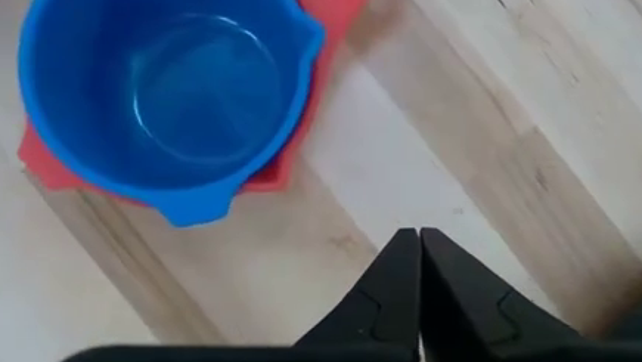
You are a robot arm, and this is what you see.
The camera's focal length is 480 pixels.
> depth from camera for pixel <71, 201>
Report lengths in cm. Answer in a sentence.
From the lens, pixel <71, 201> is about 19.5 cm away.
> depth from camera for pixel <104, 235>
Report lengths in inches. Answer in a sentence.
From the lens, pixel <104, 235> is about 7.7 in away.
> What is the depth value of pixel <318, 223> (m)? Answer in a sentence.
From the viewpoint of this photo, pixel <318, 223> is 0.196 m away.
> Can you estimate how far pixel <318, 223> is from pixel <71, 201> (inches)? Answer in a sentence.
A straight line from pixel <71, 201> to pixel <318, 223> would be 3.7 in long.
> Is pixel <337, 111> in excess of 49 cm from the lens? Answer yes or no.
no
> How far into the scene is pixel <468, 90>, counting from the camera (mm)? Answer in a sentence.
The distance from the camera to pixel <468, 90> is 200 mm.
